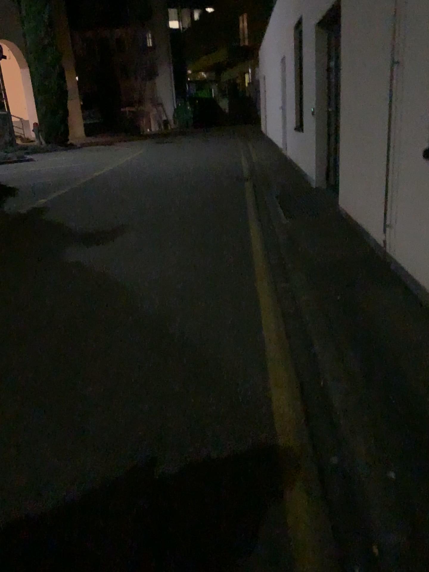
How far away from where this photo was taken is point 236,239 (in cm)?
486

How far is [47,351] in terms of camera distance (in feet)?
9.38

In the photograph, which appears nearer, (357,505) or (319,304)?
(357,505)

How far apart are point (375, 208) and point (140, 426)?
8.74 feet

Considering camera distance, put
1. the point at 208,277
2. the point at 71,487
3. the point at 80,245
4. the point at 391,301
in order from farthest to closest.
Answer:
the point at 80,245
the point at 208,277
the point at 391,301
the point at 71,487

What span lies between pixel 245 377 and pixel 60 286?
206 cm

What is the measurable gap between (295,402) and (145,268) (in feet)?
7.52

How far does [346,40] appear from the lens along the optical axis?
420 cm

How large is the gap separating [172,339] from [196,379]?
0.50 m

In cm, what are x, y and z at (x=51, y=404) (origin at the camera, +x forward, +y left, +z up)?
(233, 80, -61)

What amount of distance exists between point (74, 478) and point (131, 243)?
3277 mm

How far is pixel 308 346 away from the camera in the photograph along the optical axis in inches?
108

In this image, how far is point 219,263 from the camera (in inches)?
166

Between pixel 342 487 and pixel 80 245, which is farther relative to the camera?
pixel 80 245

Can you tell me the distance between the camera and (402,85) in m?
3.05

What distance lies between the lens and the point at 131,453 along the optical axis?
1.95 meters

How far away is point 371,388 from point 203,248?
2692mm

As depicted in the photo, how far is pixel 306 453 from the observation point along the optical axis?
6.35ft

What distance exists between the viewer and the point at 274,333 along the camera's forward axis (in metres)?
2.92

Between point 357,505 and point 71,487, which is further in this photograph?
point 71,487

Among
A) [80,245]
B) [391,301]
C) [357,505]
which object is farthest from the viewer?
[80,245]

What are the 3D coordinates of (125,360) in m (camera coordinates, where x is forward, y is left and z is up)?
(2.71, 0.51, -0.46)

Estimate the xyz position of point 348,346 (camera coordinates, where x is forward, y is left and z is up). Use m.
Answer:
(2.65, -0.76, -0.37)
